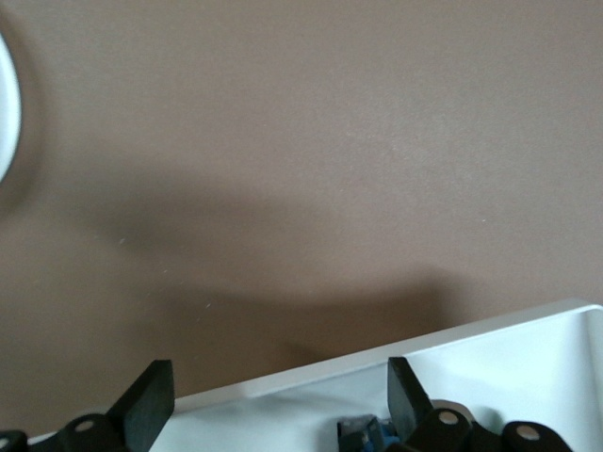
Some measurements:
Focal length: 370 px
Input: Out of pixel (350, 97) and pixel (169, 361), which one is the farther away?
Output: Pixel (350, 97).
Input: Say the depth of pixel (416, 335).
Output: ~23.1 centimeters.
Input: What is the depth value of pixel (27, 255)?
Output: ~21.4 centimeters.
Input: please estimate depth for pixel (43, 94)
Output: ~20.1 centimeters.
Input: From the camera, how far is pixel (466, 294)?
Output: ~22.9 centimeters.
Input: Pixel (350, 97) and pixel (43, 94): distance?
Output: ~17.1 centimeters.
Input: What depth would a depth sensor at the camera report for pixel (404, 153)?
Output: ~21.4 centimeters.
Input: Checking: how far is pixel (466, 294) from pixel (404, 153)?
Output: ~9.7 centimeters.
